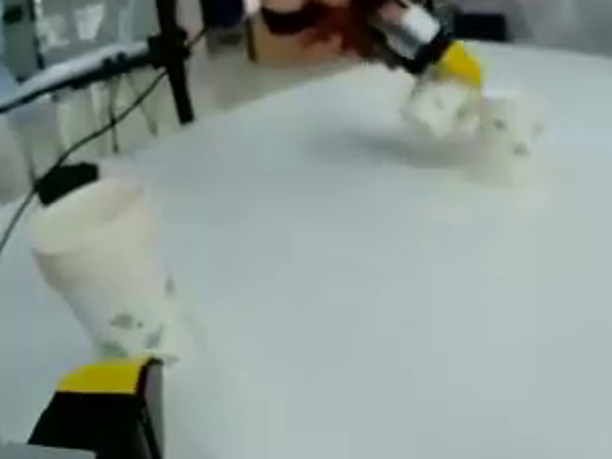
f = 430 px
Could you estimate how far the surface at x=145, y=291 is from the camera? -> About 8.0 inches.
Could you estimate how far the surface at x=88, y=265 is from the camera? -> About 7.1 inches.
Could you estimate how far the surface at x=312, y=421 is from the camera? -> About 7.8 inches.
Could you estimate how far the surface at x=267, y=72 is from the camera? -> About 205.2 inches.
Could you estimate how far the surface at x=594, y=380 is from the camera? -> About 6.8 inches.
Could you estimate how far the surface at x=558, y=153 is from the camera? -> About 15.5 inches.
